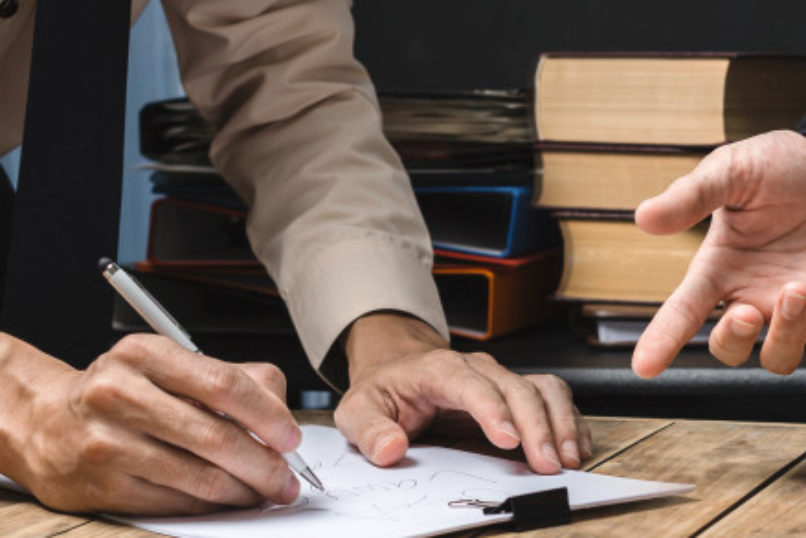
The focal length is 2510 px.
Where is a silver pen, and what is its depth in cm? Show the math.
Position in the image: (180, 338)
Opposite edges: (101, 259), (324, 493)
Size in pixels = sqrt((324 - 101)^2 + (493 - 259)^2) = 323 px
True size ≈ 13.6 cm
Distance = focal length * true size / size in pixels = 2510 * 13.6 / 323 = 105.7 cm
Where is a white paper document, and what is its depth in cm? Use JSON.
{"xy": [384, 498], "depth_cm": 99.6}
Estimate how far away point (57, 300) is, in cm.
121.4
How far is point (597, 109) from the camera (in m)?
1.426
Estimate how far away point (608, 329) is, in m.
1.437
